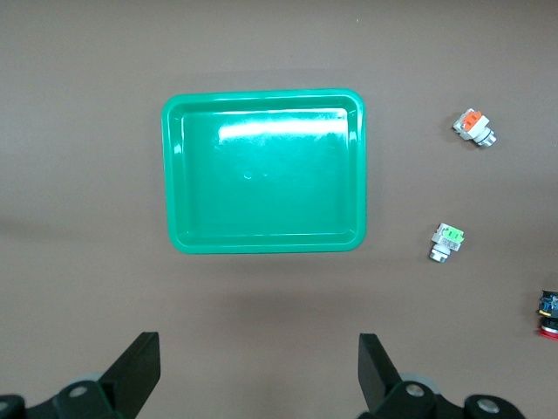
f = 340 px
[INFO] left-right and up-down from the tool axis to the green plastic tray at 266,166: left 17 millimeters and up 106 millimeters
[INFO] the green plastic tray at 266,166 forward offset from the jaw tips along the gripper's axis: 425 millimeters
